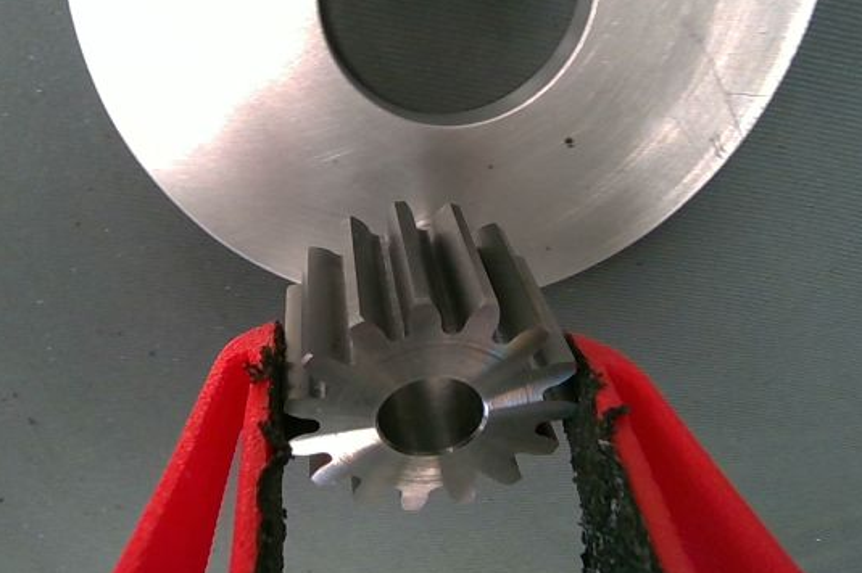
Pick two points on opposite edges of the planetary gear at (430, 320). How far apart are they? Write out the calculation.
Actual size ~ 4.0 cm
Edges: (429, 222), (434, 489)
Size in the image = sqrt((434 - 429)**2 + (489 - 222)**2) = 267 px
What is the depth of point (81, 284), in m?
0.140
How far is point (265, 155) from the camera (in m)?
0.123
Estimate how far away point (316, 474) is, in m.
0.091
